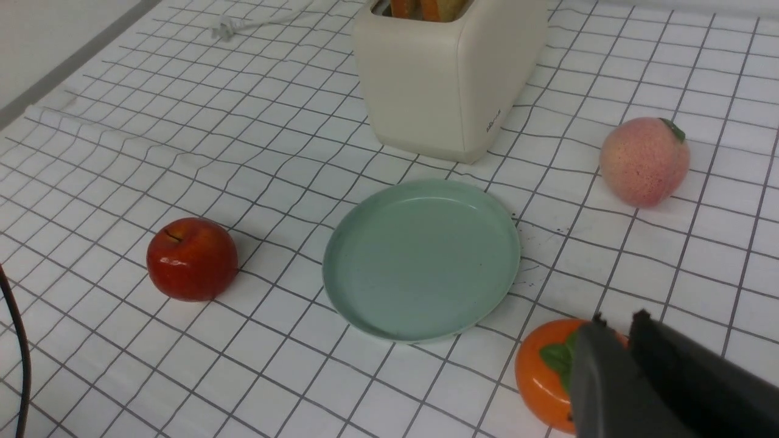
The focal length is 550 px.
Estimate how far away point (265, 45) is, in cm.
86.0
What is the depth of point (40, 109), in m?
0.865
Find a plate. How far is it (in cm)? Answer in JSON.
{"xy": [420, 265], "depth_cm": 52.5}
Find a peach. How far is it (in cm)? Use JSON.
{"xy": [645, 151], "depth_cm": 46.6}
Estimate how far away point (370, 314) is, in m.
0.502
